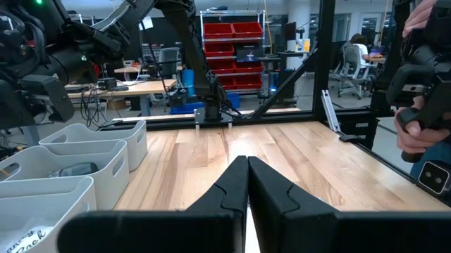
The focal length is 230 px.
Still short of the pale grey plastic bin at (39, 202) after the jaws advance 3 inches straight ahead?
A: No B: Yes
B
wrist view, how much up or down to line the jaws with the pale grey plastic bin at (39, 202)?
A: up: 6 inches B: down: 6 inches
B
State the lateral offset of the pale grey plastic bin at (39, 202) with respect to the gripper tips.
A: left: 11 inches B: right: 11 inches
A
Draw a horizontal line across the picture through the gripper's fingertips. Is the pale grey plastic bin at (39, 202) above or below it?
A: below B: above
A
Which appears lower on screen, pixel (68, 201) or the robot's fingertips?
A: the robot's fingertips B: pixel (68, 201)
B
